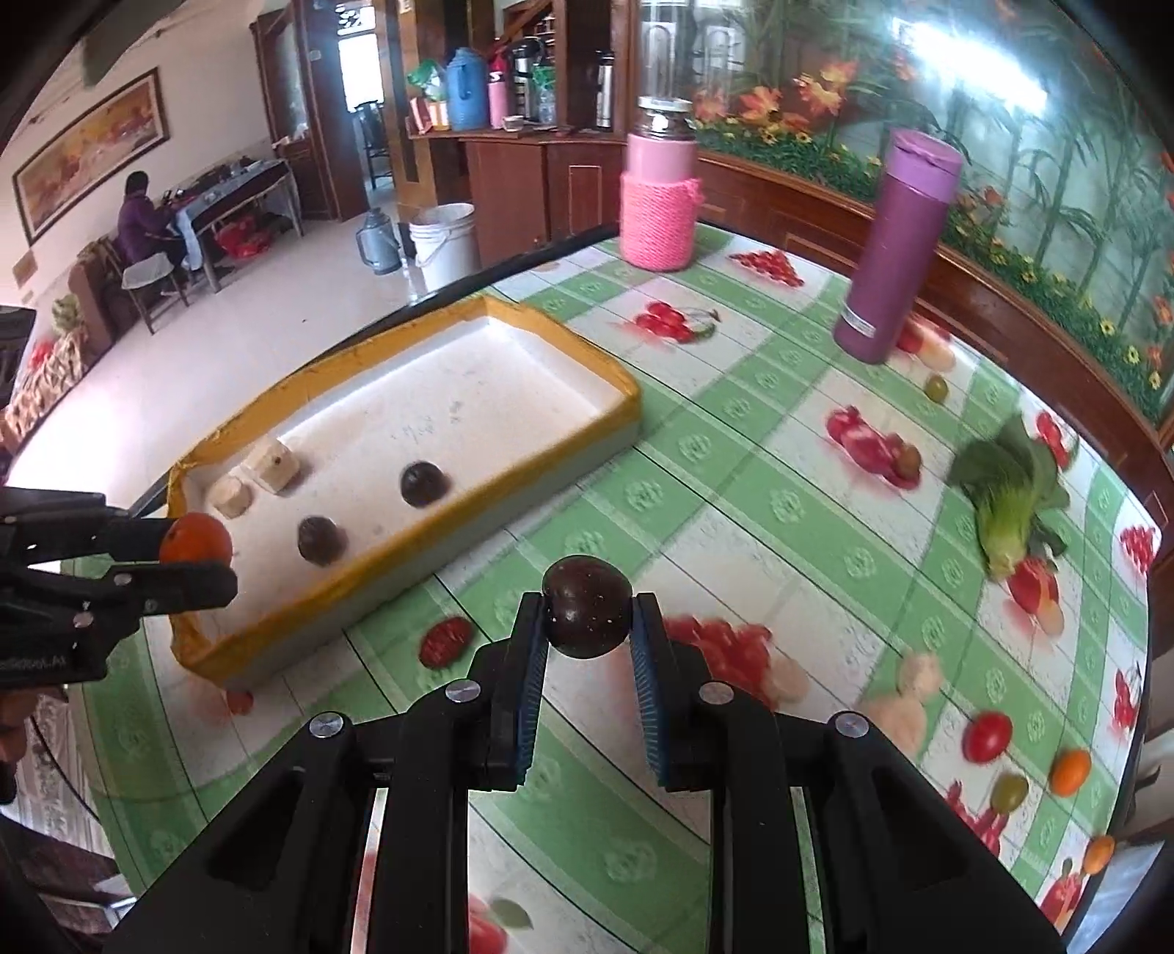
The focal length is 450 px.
Prompt: Which way must the mandarin at pixel (195, 536) move to reach the dark round plum at pixel (588, 615), left or right?
Response: Right.

Prompt: Toward which side of the frame must the pink flask at pixel (659, 199) be moved to get to the mandarin at pixel (195, 536)? Say left or right.
Response: Left.

Prompt: The purple bottle at pixel (892, 257) is the target. Does the mandarin at pixel (195, 536) need to go farther from the camera or closer to it to reach it? Answer with one word.
Response: Farther.

